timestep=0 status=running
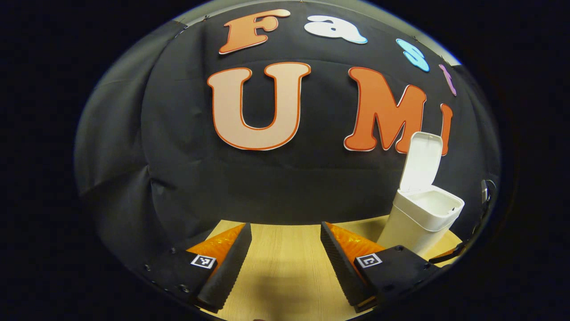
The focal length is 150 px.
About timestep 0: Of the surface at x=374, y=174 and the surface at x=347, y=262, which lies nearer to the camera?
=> The surface at x=347, y=262
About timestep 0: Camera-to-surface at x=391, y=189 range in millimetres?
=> 506mm
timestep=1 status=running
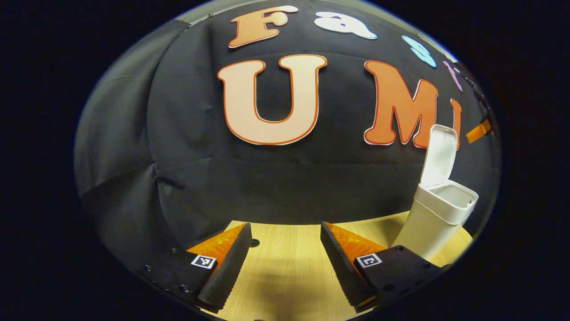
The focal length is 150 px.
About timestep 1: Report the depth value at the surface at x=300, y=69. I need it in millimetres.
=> 311mm
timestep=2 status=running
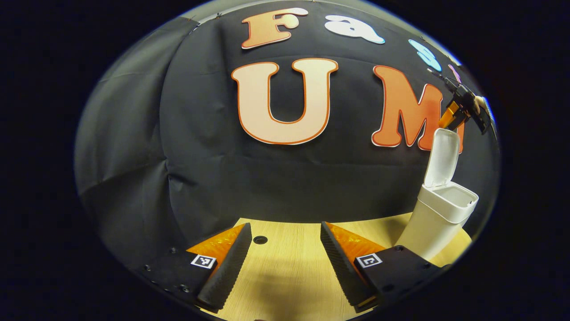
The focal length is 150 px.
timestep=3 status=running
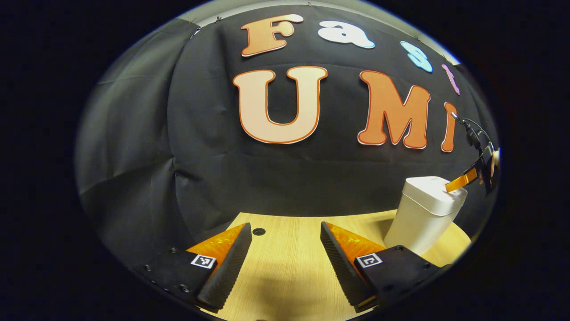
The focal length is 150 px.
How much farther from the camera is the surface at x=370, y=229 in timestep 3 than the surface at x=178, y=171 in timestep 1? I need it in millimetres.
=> 79mm
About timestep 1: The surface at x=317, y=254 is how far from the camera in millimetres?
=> 432mm
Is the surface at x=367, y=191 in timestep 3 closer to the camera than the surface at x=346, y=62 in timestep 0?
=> No
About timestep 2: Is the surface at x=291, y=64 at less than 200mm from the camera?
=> No
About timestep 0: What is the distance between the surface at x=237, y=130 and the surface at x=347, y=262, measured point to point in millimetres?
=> 445mm
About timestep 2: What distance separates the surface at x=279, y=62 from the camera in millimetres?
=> 319mm
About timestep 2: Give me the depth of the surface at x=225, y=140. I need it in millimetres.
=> 454mm
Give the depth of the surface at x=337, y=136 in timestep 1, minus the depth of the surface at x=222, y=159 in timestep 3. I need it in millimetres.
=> -74mm
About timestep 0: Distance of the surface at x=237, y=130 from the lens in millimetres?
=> 420mm
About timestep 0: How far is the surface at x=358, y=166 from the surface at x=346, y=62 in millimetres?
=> 405mm
